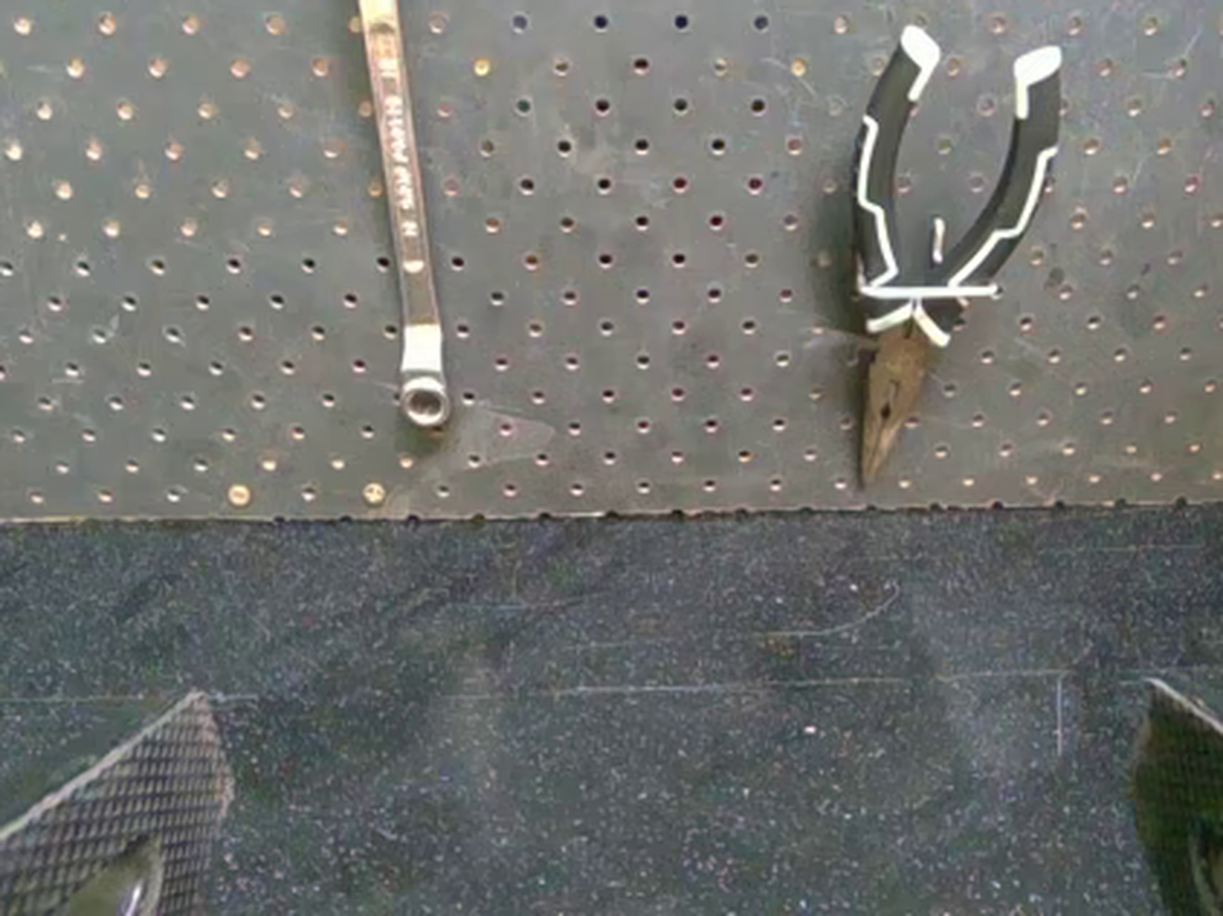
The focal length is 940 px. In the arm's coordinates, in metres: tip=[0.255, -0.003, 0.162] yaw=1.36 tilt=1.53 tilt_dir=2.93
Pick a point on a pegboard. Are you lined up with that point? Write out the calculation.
Pegboard: at (71, 282)
Going straight down, the gripper lands: below the picture
Error right in the picture ≈ -0.220 m
Error up in the picture ≈ 0.227 m
Picture right, in the arm's axes = (cos(yaw), sin(yaw)) = (cos(1.36), sin(1.36)) = (0.209, 0.978)
Picture up, in the arm's axes = (-sin(yaw), cos(yaw)) = (-0.978, 0.209)
Move = error right · picture right + error up · picture up = -0.220 · (0.209, 0.978) + 0.227 · (-0.978, 0.209) = (-0.268, -0.168) m
Target = tip + move = (0.255, -0.003) + (-0.268, -0.168) = (-0.013, -0.171) m
Distance to move = √((-0.268)² + (-0.168)²) = 0.316 m
Lined up (within 0.02 m)? 0.316 ≥ 0.02, so no
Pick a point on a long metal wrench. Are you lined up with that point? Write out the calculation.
Long metal wrench: at (430, 410)
Going straight down, the gripper lands: below the picture
Error right in the picture ≈ -0.097 m
Error up in the picture ≈ 0.233 m
Picture right, in the arm's axes = (cos(yaw), sin(yaw)) = (cos(1.36), sin(1.36)) = (0.209, 0.978)
Picture up, in the arm's axes = (-sin(yaw), cos(yaw)) = (-0.978, 0.209)
Move = error right · picture right + error up · picture up = -0.097 · (0.209, 0.978) + 0.233 · (-0.978, 0.209) = (-0.248, -0.046) m
Target = tip + move = (0.255, -0.003) + (-0.248, -0.046) = (0.007, -0.049) m
Distance to move = √((-0.248)² + (-0.046)²) = 0.252 m
Lined up (within 0.02 m)? 0.252 ≥ 0.02, so no
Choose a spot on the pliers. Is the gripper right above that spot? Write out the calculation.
Pliers: at (908, 253)
Going straight down, the gripper lands: below the picture
Error right in the picture ≈ 0.075 m
Error up in the picture ≈ 0.255 m
Picture right, in the arm's axes = (cos(yaw), sin(yaw)) = (cos(1.36), sin(1.36)) = (0.209, 0.978)
Picture up, in the arm's axes = (-sin(yaw), cos(yaw)) = (-0.978, 0.209)
Move = error right · picture right + error up · picture up = 0.075 · (0.209, 0.978) + 0.255 · (-0.978, 0.209) = (-0.234, 0.127) m
Target = tip + move = (0.255, -0.003) + (-0.234, 0.127) = (0.021, 0.124) m
Distance to move = √((-0.234)² + 0.127²) = 0.266 m
Lined up (within 0.02 m)? 0.266 ≥ 0.02, so no
